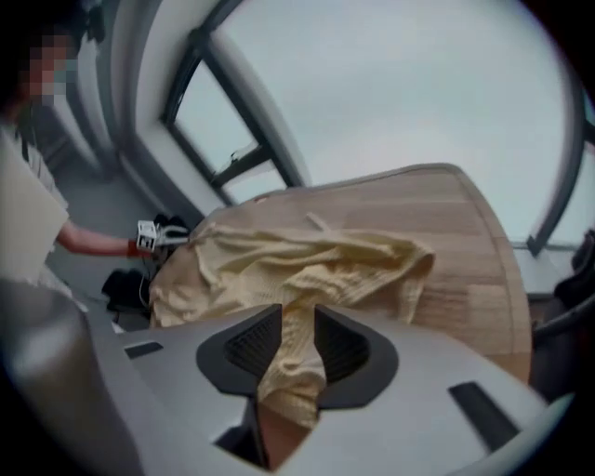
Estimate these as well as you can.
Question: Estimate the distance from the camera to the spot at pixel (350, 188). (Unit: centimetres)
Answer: That's 34.8 centimetres.

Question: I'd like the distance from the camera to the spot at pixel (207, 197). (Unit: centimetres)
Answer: Looks like 126.5 centimetres.

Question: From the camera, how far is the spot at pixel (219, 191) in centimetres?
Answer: Roughly 133.4 centimetres from the viewpoint.

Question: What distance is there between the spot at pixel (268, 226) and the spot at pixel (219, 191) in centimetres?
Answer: ~126.8 centimetres

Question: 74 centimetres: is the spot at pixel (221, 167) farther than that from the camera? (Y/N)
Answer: Y

